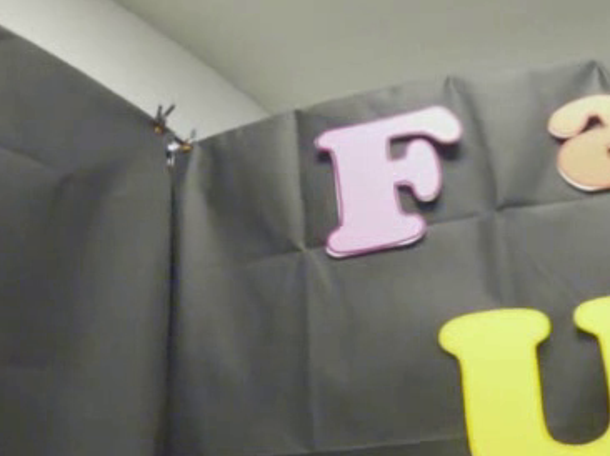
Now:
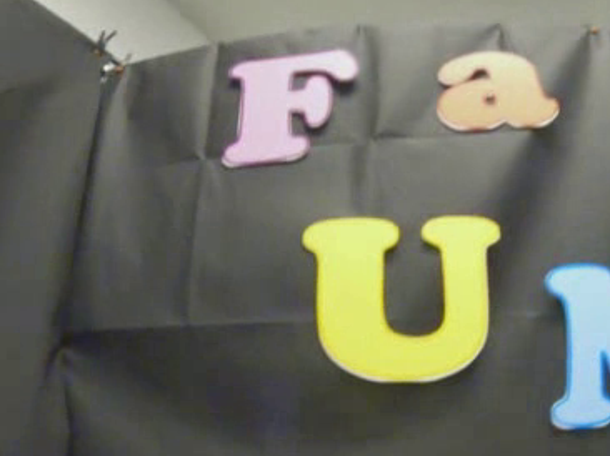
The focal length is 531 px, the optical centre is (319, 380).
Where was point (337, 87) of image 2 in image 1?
[442, 151]
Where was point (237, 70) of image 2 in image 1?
[323, 140]
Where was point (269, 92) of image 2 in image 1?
[365, 163]
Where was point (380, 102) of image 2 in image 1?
[494, 165]
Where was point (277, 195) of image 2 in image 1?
[397, 287]
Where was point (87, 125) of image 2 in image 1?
[162, 217]
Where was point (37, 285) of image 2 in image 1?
[129, 406]
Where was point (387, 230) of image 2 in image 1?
[536, 321]
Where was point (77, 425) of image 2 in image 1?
out of view
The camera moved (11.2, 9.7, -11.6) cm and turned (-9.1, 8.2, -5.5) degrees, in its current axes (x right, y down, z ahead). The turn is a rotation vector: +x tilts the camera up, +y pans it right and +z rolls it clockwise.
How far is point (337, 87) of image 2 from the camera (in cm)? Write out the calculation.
Match in image 1: (442, 151)
Lens distortion: too large to triangulate
Depth ≈ 95.7 cm
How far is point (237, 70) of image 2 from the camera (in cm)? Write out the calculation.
Match in image 1: (323, 140)
Lens distortion: too large to triangulate
Depth ≈ 103.0 cm
